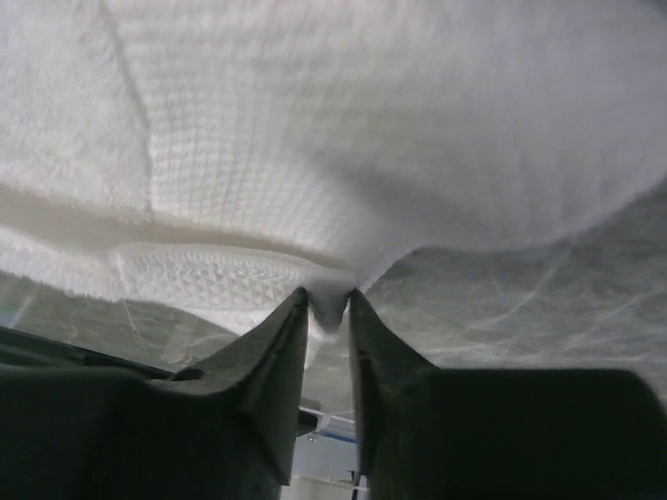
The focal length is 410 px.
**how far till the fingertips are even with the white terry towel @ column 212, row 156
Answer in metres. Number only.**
0.010

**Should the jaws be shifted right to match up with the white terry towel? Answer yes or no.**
no

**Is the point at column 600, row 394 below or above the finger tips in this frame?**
below

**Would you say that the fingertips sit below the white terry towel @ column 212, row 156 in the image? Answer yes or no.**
yes

